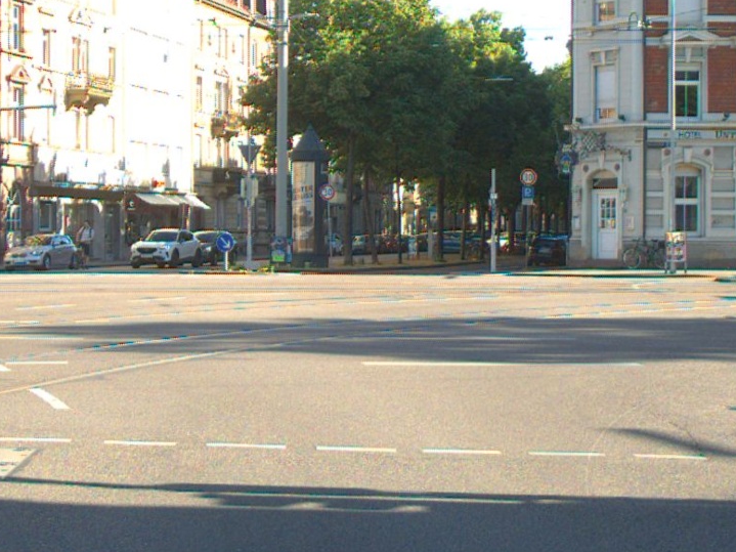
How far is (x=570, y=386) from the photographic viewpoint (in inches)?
586

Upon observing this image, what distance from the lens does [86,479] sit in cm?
913

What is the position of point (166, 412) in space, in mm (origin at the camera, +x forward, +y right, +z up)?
(12448, -1523, -976)

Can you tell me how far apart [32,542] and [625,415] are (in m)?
6.49

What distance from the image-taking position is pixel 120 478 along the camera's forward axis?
364 inches

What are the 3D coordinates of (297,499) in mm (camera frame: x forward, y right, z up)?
(8803, -380, -1129)

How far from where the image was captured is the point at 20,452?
999cm

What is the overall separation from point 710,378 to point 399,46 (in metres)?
54.1

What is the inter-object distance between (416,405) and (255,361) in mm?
3976

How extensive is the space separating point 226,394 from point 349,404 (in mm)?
1091

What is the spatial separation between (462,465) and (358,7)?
58714mm

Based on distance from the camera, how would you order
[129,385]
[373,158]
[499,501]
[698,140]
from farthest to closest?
[373,158]
[698,140]
[129,385]
[499,501]

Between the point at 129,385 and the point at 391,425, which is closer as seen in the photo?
the point at 391,425

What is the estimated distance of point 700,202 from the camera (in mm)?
58676

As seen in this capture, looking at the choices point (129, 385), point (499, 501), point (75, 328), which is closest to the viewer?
point (499, 501)

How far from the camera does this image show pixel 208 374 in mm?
15308

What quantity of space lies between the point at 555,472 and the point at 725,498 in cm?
107

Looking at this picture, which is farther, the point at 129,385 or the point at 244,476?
the point at 129,385

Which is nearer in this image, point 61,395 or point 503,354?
point 61,395

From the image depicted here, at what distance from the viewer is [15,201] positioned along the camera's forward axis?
74301mm

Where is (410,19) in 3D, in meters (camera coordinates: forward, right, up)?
(69.51, 1.80, 10.30)

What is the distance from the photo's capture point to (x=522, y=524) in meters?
8.33

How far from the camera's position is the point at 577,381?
50.4 feet
